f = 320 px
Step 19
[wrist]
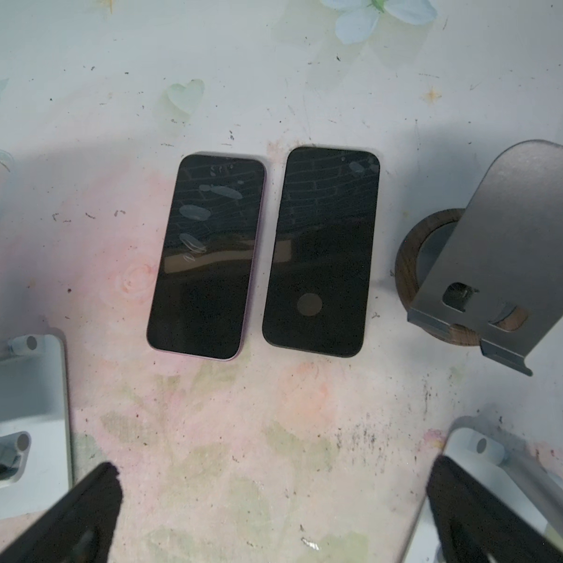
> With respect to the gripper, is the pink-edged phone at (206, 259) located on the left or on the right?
I'm going with left.
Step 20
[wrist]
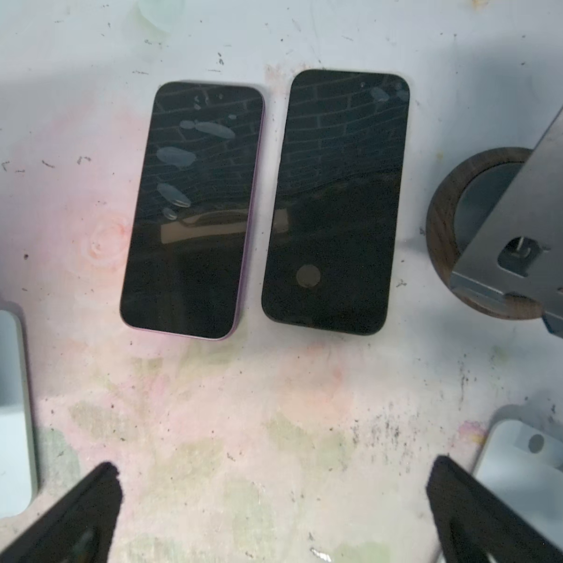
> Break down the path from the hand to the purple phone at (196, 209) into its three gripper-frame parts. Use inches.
1.6 inches left, 1.7 inches up and 5.2 inches forward to get there.
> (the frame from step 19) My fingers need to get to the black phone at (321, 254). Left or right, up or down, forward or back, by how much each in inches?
Move the gripper 1.6 inches right, 0.2 inches up and 6.3 inches forward.
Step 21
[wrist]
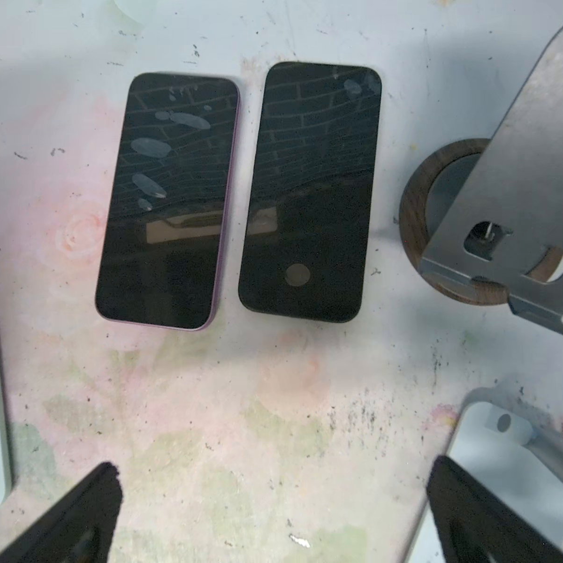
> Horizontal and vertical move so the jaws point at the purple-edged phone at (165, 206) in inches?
Just 2.4 inches left and 1.8 inches up.
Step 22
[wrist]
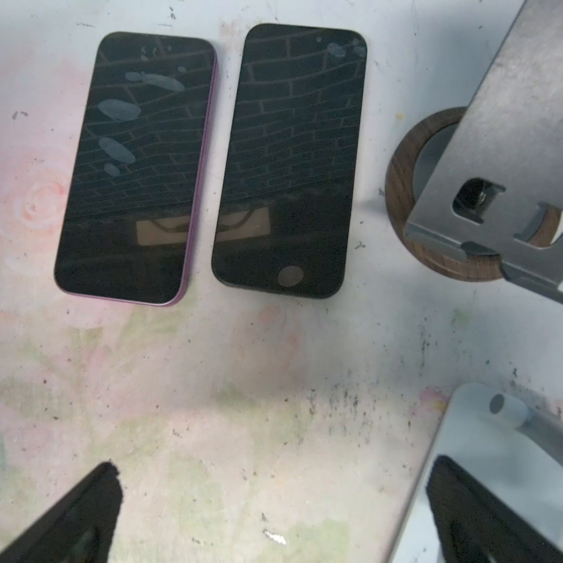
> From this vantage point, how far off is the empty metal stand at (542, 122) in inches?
I'd estimate 4.4 inches.
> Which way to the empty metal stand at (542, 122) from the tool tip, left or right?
Right, that's it.
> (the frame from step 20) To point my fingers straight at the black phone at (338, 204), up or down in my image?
Direction: up.
